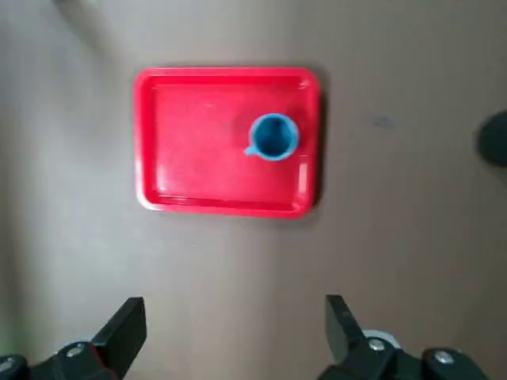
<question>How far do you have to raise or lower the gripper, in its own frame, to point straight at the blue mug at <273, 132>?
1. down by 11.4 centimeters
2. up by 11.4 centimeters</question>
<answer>2</answer>
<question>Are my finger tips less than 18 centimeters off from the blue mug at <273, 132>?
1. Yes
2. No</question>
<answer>2</answer>
